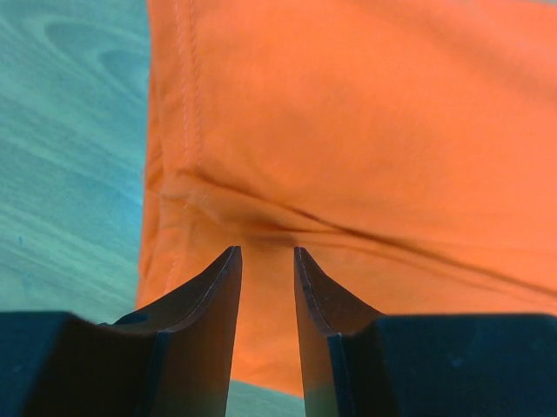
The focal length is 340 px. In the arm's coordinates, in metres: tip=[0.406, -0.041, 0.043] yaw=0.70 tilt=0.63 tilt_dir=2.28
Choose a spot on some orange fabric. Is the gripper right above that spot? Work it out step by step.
Orange fabric: pixel (376, 135)
Spot straight below the gripper: (268, 237)
Error right in the image ≈ 0.050 m
Error up in the image ≈ 0.050 m
Image right, in the arm's axes = (cos(yaw), sin(yaw)) = (cos(0.70), sin(0.70)) = (0.765, 0.644)
Image up, in the arm's axes = (-sin(yaw), cos(yaw)) = (-0.644, 0.765)
Move = error right × image right + error up × image up = 0.050 × (0.765, 0.644) + 0.050 × (-0.644, 0.765) = (0.006, 0.070) m
Target = tip + move = (0.406, -0.041) + (0.006, 0.070) = (0.412, 0.029) m
Length of the move = √(0.006² + 0.070²) = 0.070 m
Lined up (within 0.02 m)? 0.070 ≥ 0.02, so no
